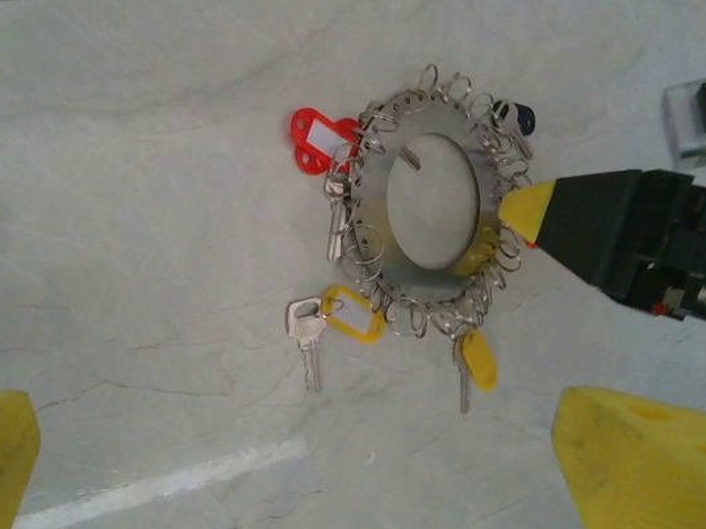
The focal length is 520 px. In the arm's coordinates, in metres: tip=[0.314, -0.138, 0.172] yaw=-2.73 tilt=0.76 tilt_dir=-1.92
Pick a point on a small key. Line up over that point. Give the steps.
Small key: pixel (306, 335)
Spot straight below the gripper: (96, 324)
Gap right in the image ≈ 0.108 m
Gap up in the image ≈ -0.015 m
Image right, in the arm's axes = (cos(yaw), sin(yaw)) = (cos(-2.73), sin(-2.73)) = (-0.916, -0.400)
Image up, in the arm's axes = (-sin(yaw), cos(yaw)) = (0.400, -0.916)
Move = gap right × image right + gap up × image up = 0.108 × (-0.916, -0.400) + (-0.015) × (0.400, -0.916) = (-0.105, -0.029) m
New position = tip + move = (0.314, -0.138) + (-0.105, -0.029) = (0.209, -0.167) m
Length of the move = √((-0.105)² + (-0.029)²) = 0.109 m
Lined up to begin with (within 0.02 m)? 0.109 ≥ 0.02, so no
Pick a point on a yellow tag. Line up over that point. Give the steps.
Yellow tag: pixel (353, 315)
Spot straight below the gripper: (96, 324)
Gap right in the image ≈ 0.137 m
Gap up in the image ≈ -0.005 m
Image right, in the arm's axes = (cos(yaw), sin(yaw)) = (cos(-2.73), sin(-2.73)) = (-0.916, -0.400)
Image up, in the arm's axes = (-sin(yaw), cos(yaw)) = (0.400, -0.916)
Move = gap right × image right + gap up × image up = 0.137 × (-0.916, -0.400) + (-0.005) × (0.400, -0.916) = (-0.127, -0.050) m
New position = tip + move = (0.314, -0.138) + (-0.127, -0.050) = (0.187, -0.188) m
Length of the move = √((-0.127)² + (-0.050)²) = 0.136 m
Lined up to begin with (within 0.02 m)? 0.136 ≥ 0.02, so no
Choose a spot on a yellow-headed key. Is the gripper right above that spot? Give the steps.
Yellow-headed key: pixel (471, 364)
Spot straight below the gripper: (96, 324)
Gap right in the image ≈ 0.237 m
Gap up in the image ≈ -0.045 m
Image right, in the arm's axes = (cos(yaw), sin(yaw)) = (cos(-2.73), sin(-2.73)) = (-0.916, -0.400)
Image up, in the arm's axes = (-sin(yaw), cos(yaw)) = (0.400, -0.916)
Move = gap right × image right + gap up × image up = 0.237 × (-0.916, -0.400) + (-0.045) × (0.400, -0.916) = (-0.235, -0.054) m
New position = tip + move = (0.314, -0.138) + (-0.235, -0.054) = (0.079, -0.192) m
Length of the move = √((-0.235)² + (-0.054)²) = 0.241 m
Lined up (within 0.02 m)? 0.241 ≥ 0.02, so no
